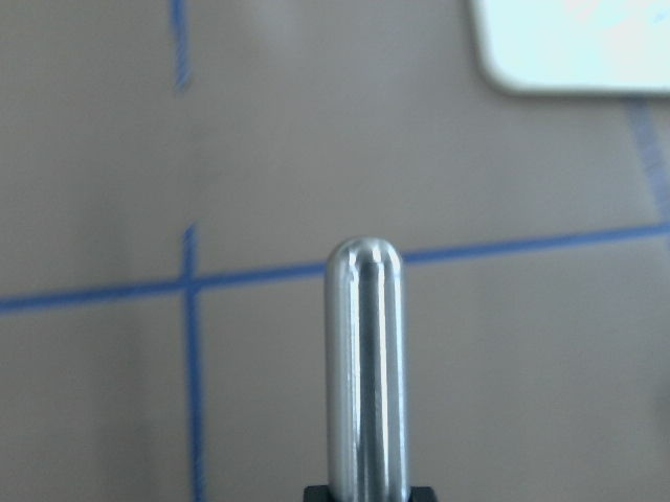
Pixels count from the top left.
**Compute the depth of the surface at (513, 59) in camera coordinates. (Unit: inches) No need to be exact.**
17

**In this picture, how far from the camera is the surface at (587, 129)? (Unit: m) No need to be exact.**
0.44

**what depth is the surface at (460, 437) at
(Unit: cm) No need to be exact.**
34

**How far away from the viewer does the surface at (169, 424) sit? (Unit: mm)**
310

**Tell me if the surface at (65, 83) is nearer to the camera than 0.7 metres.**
yes

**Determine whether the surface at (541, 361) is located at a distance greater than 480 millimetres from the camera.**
no

